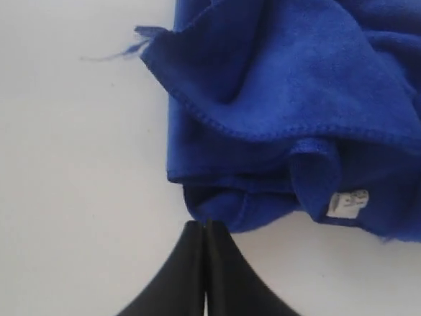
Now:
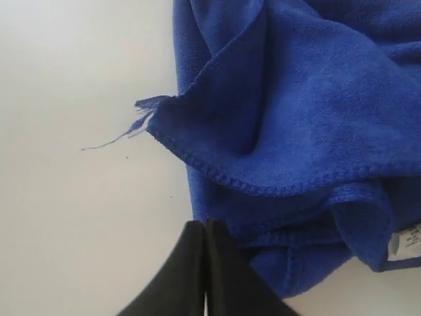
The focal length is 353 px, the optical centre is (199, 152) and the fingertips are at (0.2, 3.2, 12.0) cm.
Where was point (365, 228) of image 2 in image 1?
[314, 181]
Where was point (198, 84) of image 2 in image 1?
[195, 25]
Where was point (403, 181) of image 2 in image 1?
[354, 148]
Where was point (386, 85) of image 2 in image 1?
[359, 62]
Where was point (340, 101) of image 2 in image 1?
[318, 68]
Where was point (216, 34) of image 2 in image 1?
out of view
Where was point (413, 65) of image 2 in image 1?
[387, 53]
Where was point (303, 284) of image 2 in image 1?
[251, 224]
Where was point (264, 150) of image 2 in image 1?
[243, 101]
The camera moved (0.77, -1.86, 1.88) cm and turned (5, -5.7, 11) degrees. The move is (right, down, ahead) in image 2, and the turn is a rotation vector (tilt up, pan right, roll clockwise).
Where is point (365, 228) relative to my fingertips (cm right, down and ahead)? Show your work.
Match in image 1: (314, 181)
Lens distortion: small
With the camera's turn undone = (314, 181) rotated by (-5, 5.7, -11) degrees = (362, 187)
Disparity in y = 187 - 228 = -41 px
Pixels from centre = 187 - 152 = 35 px
Depth = (focal length * move down - pixels from centre * move ahead) / disparity = (353 * (-1.86) - 35 * 1.88) / (-41) = (-656.58 - 65.8) / (-41) = -722.38 / (-41) = 17.6 cm
Right of the camera = (x - centre x) * depth / focal length = (365 - 199) * 17.6 / 353 = 8.3 cm
Down from the camera = (y - centre y) * depth / focal length = (228 - 152) * 17.6 / 353 = 3.8 cm
From the fingertips = (right, down, depth) - fingertips = (8.3, 3.8, 17.6) - (0.2, 3.2, 12.0) = (8.1, 0.6, 5.6) cm
Between the fingers? no
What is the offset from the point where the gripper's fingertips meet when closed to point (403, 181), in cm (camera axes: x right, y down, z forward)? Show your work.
Match in image 1: (354, 148)
Lens distortion: small
With the camera's turn undone = (354, 148) rotated by (-5, 5.7, -11) degrees = (397, 145)
Disparity in y = 145 - 181 = -36 px
Pixels from centre = 145 - 152 = -7 px
Depth = (focal length * move down - pixels from centre * move ahead) / disparity = (353 * (-1.86) - (-7) * 1.88) / (-36) = (-656.58 - (-13.16)) / (-36) = -643.42 / (-36) = 17.9 cm
Right of the camera: about 10.2 cm
Down from the camera: about 1.4 cm
From the fingertips = (right, down, depth) - fingertips = (10.2, 1.4, 17.9) - (0.2, 3.2, 12.0) = (10.0, -1.8, 5.9) cm
Between the fingers? no
